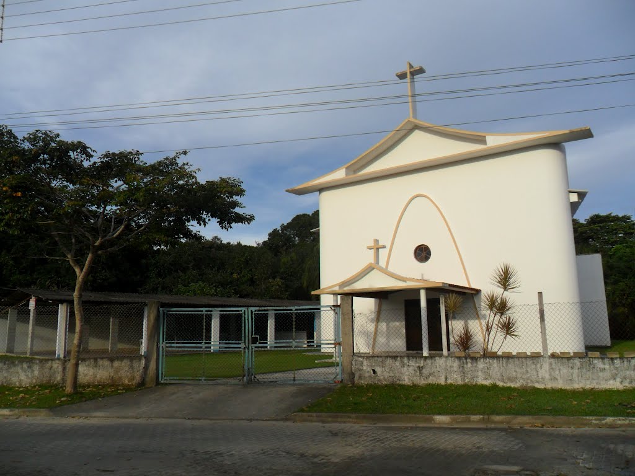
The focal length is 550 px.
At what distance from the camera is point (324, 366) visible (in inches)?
658

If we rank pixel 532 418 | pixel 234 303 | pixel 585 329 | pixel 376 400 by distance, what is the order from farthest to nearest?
pixel 234 303 → pixel 585 329 → pixel 376 400 → pixel 532 418

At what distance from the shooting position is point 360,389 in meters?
12.1

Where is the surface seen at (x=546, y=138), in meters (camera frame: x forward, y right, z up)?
(18.08, 7.57, 3.29)

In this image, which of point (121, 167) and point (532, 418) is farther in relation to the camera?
point (121, 167)

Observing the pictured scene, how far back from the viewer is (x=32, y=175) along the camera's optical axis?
43.1 feet

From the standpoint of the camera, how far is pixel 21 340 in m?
27.2

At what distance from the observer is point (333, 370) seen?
1584cm

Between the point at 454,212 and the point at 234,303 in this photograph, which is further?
the point at 234,303

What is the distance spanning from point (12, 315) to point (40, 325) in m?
1.62

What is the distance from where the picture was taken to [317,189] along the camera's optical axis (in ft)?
78.5

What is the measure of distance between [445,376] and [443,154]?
11030mm

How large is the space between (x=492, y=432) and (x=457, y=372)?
3.45 metres

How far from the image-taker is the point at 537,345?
1773 centimetres

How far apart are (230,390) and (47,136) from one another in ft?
24.6

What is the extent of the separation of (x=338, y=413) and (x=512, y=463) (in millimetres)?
4298

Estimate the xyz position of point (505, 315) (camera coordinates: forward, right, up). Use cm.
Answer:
(1808, 622, -257)

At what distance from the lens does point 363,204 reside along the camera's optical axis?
22.3 m

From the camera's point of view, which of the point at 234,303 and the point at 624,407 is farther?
the point at 234,303

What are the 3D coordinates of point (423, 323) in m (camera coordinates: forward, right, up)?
(15.84, 3.06, -2.49)

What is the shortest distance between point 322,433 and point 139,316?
71.7 ft

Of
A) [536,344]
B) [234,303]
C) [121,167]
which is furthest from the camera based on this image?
[234,303]

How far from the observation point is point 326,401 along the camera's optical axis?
36.8 feet
